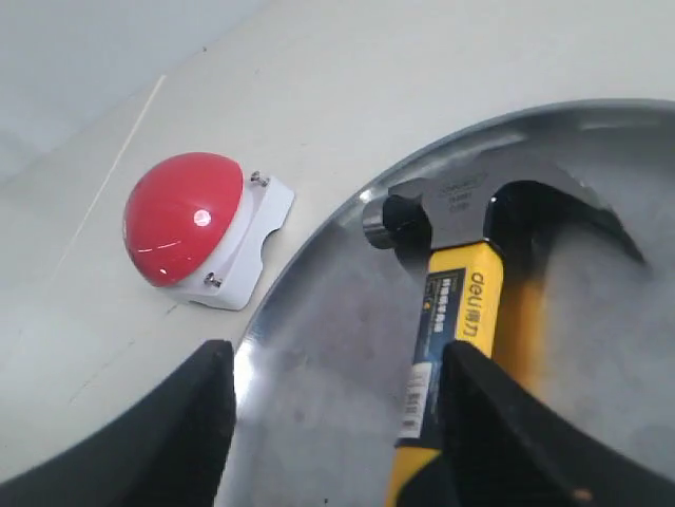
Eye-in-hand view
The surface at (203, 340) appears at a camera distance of 12.6 in.
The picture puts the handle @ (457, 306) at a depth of 6.4 in.
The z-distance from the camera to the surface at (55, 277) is 24.4 in.
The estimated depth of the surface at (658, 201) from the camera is 6.6 in.
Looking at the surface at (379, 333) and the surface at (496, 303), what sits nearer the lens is the surface at (496, 303).
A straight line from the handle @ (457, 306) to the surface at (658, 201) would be 2.9 in long.
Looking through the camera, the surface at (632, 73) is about 8.0 in away.
